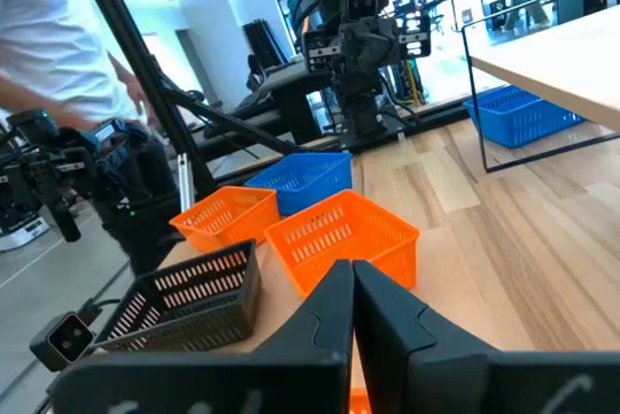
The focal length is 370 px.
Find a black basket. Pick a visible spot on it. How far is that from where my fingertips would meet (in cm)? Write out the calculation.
Where the fingertips would meet: at (356, 273), depth ≈ 10.9 cm
Black basket: at (219, 288), depth ≈ 43.8 cm
Ahead = object depth - fingertip depth = 43.8 - 10.9 = 32.9 cm
Right of the fingertips ≈ -12.9 cm
Down from the fingertips ≈ 7.4 cm
Straight-line distance = sqrt(ahead^2 + right^2 + down^2) = sqrt(32.9^2 + (-12.9)^2 + 7.4^2) = 36.1 cm
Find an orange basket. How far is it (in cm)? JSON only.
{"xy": [341, 229], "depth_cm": 44.9}
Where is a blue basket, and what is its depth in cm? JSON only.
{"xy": [520, 119], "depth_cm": 49.3}
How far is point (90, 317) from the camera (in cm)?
45.3
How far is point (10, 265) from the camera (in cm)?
362.7
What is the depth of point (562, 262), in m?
0.308
